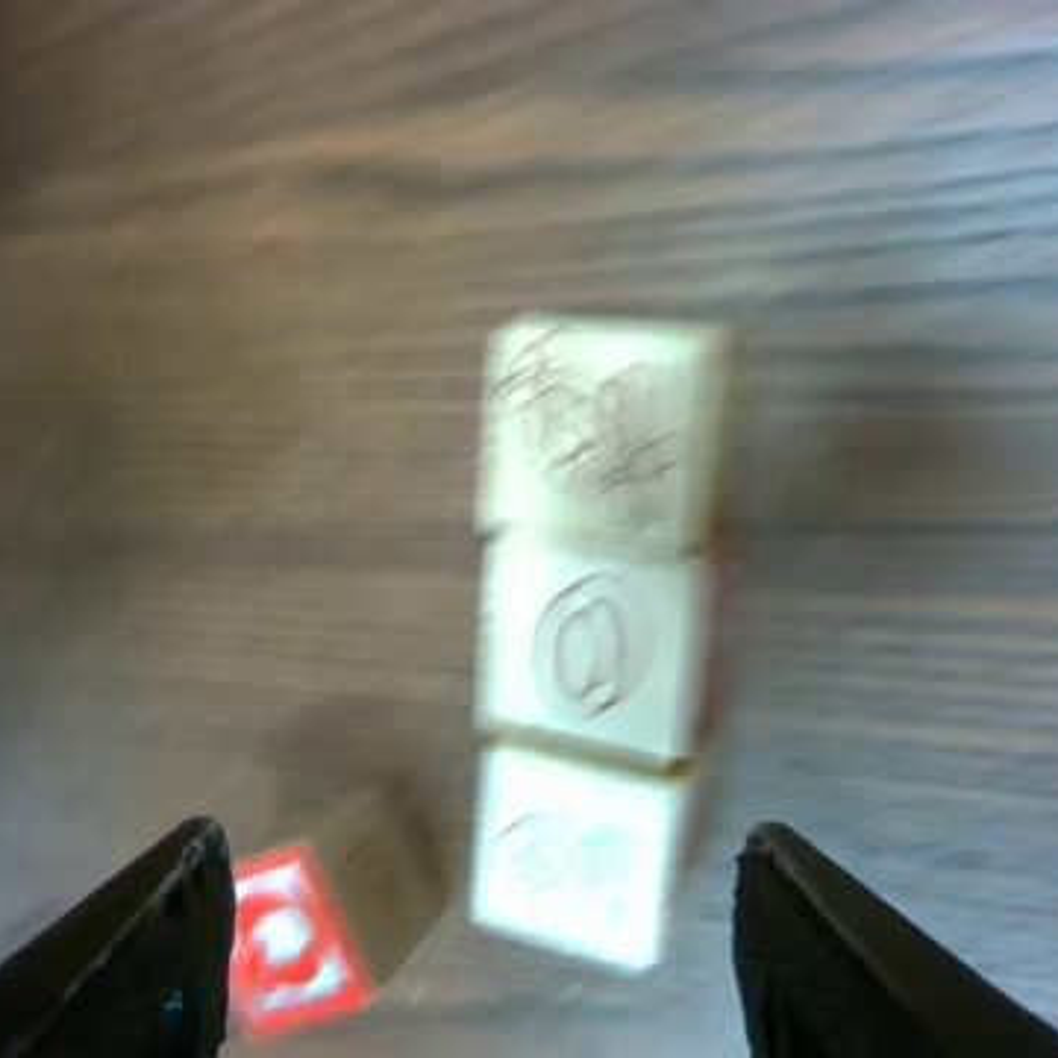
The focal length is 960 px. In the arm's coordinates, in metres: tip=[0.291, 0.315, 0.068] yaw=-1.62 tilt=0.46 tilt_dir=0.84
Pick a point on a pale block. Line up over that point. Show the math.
Pale block: at (595, 621)
Where the gripper would land: (594, 728)
Gap right in the picture ≈ 0.000 m
Gap up in the picture ≈ 0.015 m
Picture right, in the arm's axes = (cos(yaw), sin(yaw)) = (cos(-1.62), sin(-1.62)) = (-0.049, -0.999)
Picture up, in the arm's axes = (-sin(yaw), cos(yaw)) = (0.999, -0.049)
Move = gap right × picture right + gap up × picture up = 0.000 × (-0.049, -0.999) + 0.015 × (0.999, -0.049) = (0.015, -0.001) m
Target = tip + move = (0.291, 0.315) + (0.015, -0.001) = (0.306, 0.314) m
Distance to move = √(0.015² + (-0.001)²) = 0.015 m
Lined up already (within 0.02 m)? 0.015 < 0.02, so yes
